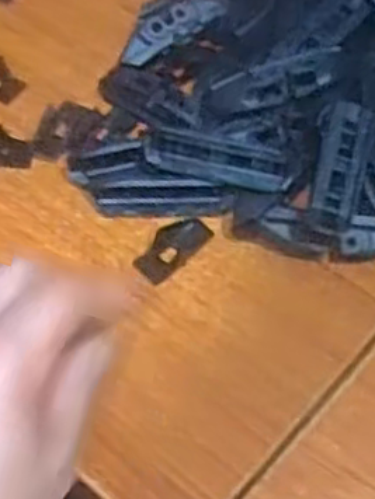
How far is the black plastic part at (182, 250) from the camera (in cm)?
46.2
